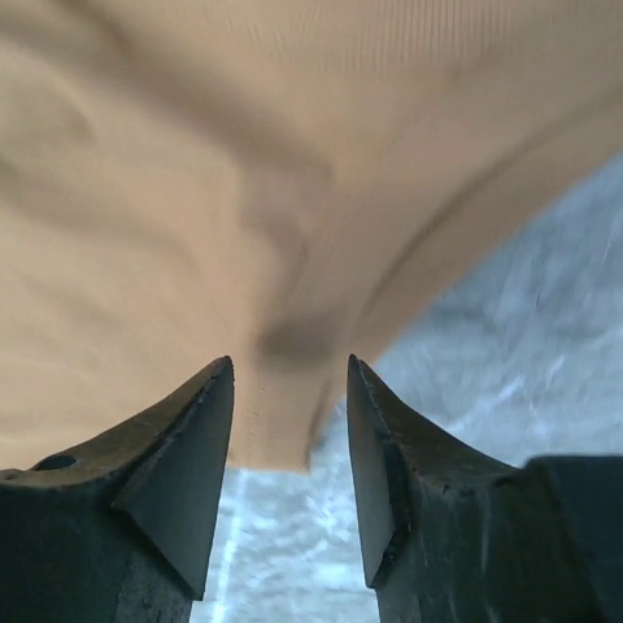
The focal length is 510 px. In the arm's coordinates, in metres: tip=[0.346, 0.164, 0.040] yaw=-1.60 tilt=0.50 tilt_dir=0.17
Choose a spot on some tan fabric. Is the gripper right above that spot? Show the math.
Tan fabric: at (135, 191)
Where the gripper would land: (301, 331)
Offset right in the picture ≈ -0.052 m
Offset up in the picture ≈ 0.047 m
Picture right, in the arm's axes = (cos(yaw), sin(yaw)) = (cos(-1.60), sin(-1.60)) = (-0.029, -1.000)
Picture up, in the arm's axes = (-sin(yaw), cos(yaw)) = (1.000, -0.029)
Move = offset right × picture right + offset up × picture up = -0.052 × (-0.029, -1.000) + 0.047 × (1.000, -0.029) = (0.049, 0.051) m
Target = tip + move = (0.346, 0.164) + (0.049, 0.051) = (0.395, 0.215) m
Distance to move = √(0.049² + 0.051²) = 0.071 m
Lined up (within 0.02 m)? 0.071 ≥ 0.02, so no
